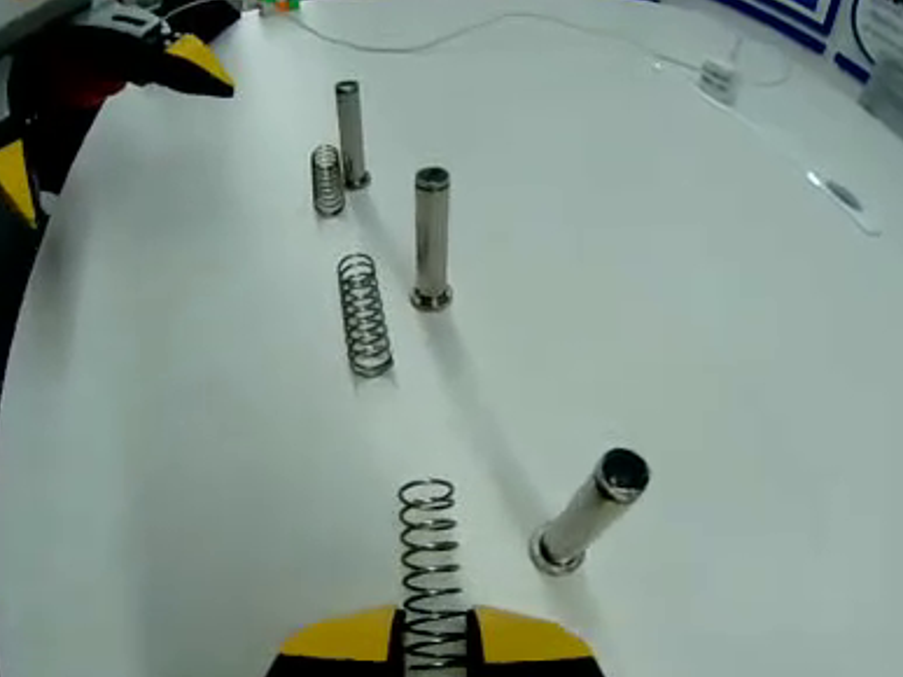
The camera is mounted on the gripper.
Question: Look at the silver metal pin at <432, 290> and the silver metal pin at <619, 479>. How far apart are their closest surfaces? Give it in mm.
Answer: 95 mm

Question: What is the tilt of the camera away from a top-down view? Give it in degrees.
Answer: 40°

